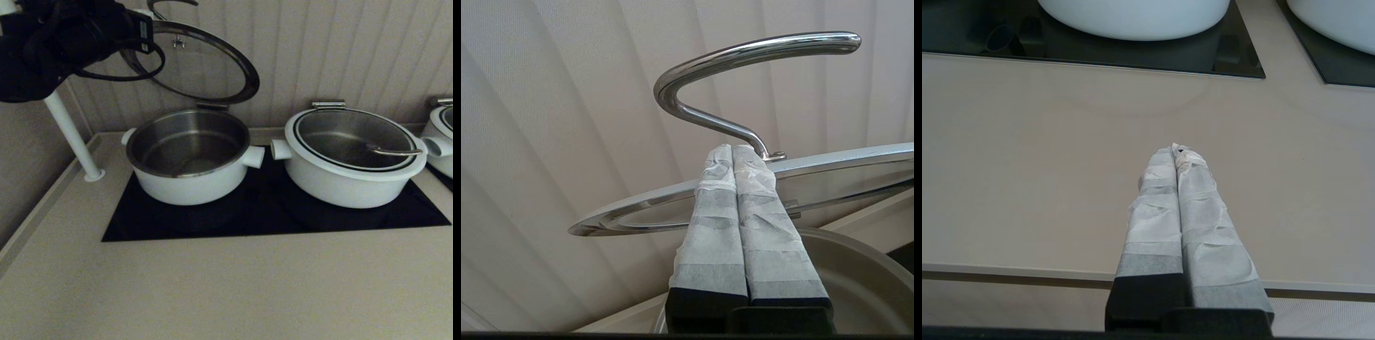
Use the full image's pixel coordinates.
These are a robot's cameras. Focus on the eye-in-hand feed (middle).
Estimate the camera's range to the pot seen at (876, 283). 35.2 centimeters
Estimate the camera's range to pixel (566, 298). 49.8 centimeters
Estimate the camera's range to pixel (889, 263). 33.0 centimeters
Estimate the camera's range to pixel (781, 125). 40.9 centimeters
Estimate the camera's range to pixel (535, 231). 41.1 centimeters
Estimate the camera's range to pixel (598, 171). 37.9 centimeters
